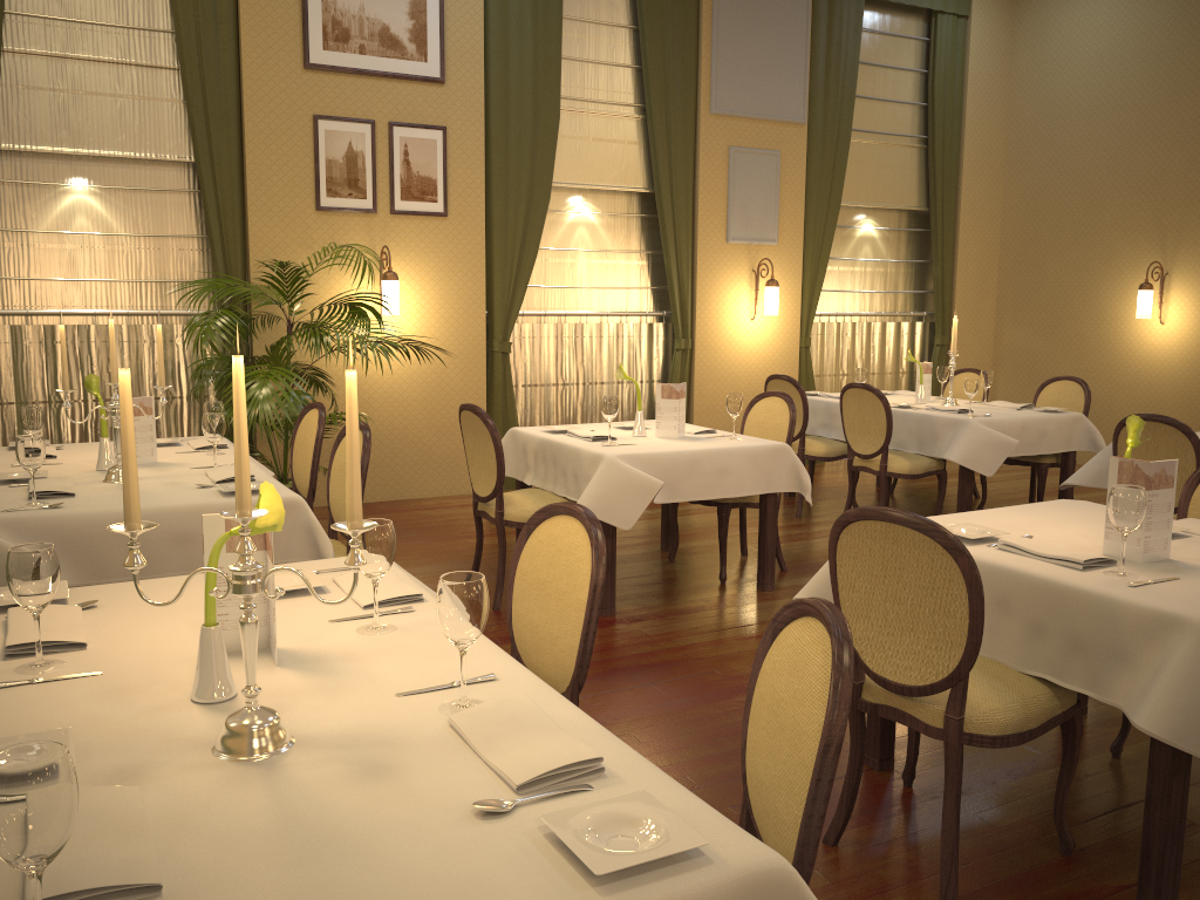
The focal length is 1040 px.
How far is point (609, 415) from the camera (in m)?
4.94
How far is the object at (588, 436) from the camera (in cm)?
518.1
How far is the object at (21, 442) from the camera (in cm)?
467.6
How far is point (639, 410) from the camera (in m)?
5.20
